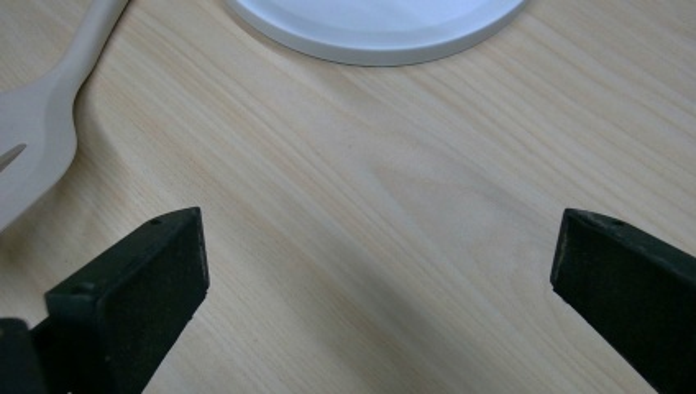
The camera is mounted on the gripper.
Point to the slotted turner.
<38, 140>
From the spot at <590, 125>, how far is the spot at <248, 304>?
18.5 centimeters
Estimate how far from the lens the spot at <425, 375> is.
14.7 centimeters
